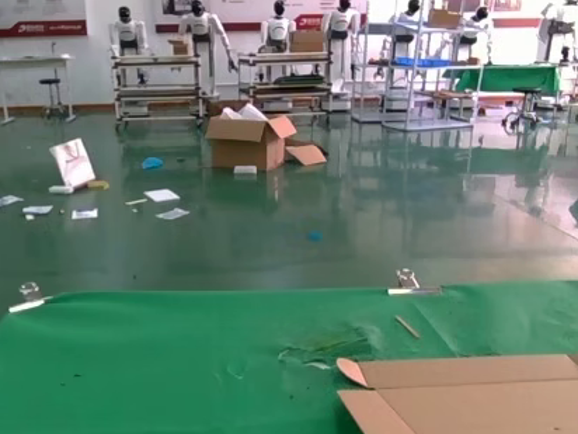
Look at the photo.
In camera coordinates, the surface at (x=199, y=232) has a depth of 3.07 m.
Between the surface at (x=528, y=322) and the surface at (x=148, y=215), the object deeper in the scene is the surface at (x=148, y=215).
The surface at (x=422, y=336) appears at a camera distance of 0.71 m.
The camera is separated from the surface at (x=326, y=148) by 4.97 m.
